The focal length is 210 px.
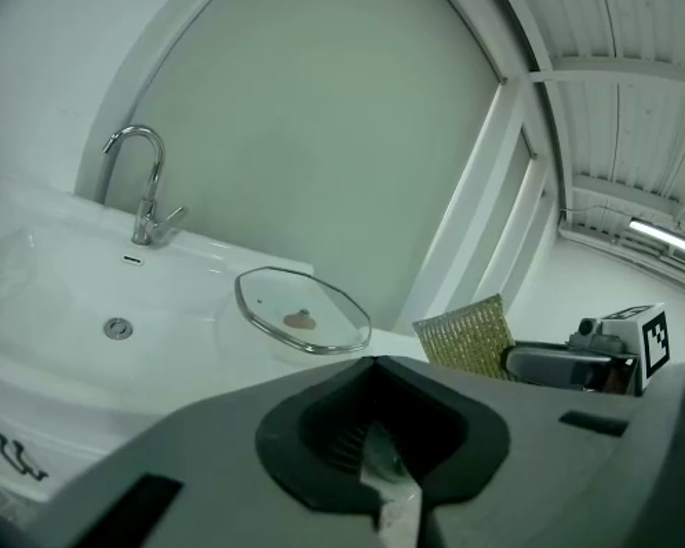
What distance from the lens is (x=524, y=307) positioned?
8.907ft

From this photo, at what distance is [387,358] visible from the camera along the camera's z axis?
0.103 m

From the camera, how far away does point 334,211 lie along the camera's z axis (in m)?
0.886

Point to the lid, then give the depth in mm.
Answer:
(302,313), 479 mm

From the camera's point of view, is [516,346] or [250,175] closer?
[516,346]

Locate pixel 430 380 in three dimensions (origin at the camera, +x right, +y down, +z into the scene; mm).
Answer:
(35, 44, 76)

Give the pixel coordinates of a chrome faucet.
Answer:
(148, 187)

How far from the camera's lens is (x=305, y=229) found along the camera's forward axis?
33.83 inches

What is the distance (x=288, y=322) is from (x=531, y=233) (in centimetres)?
326.0

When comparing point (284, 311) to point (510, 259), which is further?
point (510, 259)

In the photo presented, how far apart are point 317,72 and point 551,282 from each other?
420.2cm

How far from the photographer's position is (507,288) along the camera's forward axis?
234.3 cm

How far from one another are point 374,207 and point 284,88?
0.637 metres

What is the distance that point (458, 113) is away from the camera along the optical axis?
3.146 ft

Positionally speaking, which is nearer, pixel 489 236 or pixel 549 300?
pixel 489 236

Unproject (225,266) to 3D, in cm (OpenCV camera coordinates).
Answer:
(-34.6, -1.8, 58.5)

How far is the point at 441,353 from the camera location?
178mm

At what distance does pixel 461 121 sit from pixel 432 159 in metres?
0.389

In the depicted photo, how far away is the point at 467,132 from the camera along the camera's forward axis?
106.0 centimetres
